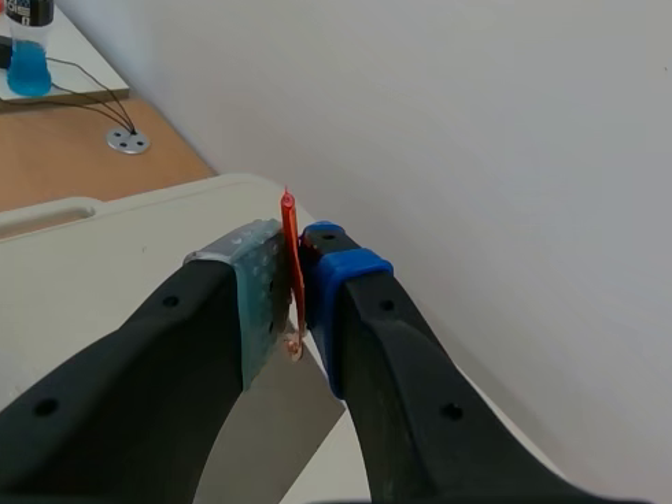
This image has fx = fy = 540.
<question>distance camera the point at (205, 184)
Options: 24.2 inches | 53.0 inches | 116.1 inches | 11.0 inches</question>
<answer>24.2 inches</answer>
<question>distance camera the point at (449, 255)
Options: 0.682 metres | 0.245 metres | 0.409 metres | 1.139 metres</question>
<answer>0.682 metres</answer>
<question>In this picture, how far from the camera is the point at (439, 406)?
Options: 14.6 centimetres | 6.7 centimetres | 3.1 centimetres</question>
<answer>6.7 centimetres</answer>
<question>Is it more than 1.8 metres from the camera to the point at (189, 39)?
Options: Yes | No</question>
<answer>No</answer>
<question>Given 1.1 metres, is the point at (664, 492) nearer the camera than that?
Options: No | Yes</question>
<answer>Yes</answer>
